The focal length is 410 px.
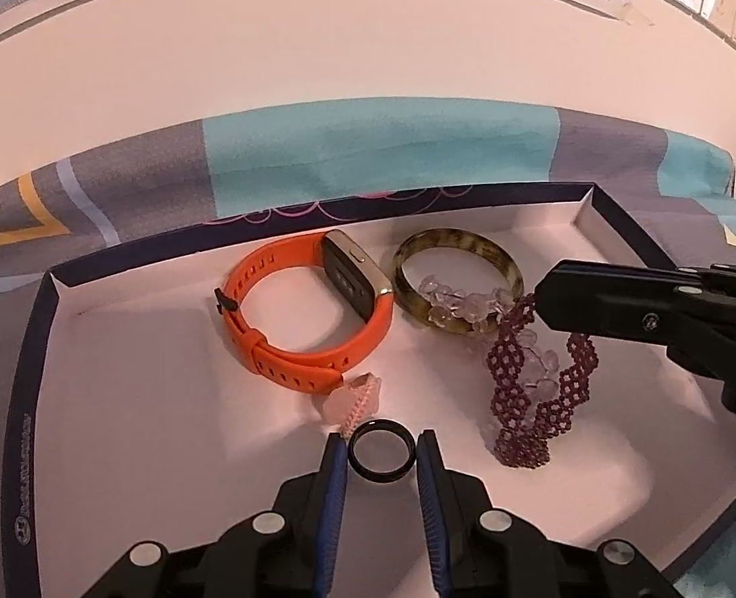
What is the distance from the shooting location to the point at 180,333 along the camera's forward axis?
0.158m

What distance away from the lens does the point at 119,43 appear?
0.529 feet

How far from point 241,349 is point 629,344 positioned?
0.578ft

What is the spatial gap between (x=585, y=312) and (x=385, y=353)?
0.255 ft

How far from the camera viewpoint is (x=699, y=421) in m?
0.142

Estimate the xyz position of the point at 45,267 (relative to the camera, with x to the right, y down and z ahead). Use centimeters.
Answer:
(-20.8, -2.7, 20.4)

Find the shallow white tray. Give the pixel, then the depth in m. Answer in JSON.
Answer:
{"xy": [36, 391], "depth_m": 0.114}

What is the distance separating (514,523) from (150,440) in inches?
4.79

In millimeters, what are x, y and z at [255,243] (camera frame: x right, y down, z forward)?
(-49, -25, 175)

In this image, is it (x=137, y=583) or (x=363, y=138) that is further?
(x=363, y=138)

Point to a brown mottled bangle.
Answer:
(459, 284)

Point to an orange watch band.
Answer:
[303, 324]

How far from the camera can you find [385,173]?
0.256 m

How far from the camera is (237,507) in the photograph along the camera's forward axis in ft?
0.372

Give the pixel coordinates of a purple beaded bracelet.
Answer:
(536, 391)

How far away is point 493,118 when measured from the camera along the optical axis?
26.0 cm

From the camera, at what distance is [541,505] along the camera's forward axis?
0.389ft

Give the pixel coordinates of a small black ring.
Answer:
(381,461)

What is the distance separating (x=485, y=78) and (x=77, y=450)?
0.316m

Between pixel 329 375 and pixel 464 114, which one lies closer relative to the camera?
pixel 329 375

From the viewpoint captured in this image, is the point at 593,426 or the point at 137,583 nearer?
the point at 137,583

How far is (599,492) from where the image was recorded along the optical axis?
12.1cm
